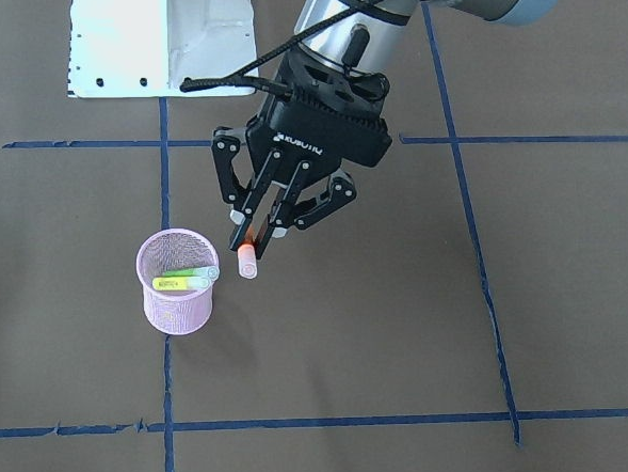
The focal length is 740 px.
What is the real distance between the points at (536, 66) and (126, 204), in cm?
64.0
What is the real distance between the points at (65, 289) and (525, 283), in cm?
57.5
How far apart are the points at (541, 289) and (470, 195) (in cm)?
15.8
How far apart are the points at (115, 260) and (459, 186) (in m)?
0.47
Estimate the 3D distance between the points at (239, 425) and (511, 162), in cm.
53.7
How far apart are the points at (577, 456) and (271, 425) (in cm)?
35.2
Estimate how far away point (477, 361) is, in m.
0.89
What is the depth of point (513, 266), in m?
0.94
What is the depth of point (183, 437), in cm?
83.0
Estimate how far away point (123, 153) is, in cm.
98.8
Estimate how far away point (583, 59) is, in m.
1.09
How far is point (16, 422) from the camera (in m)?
0.83
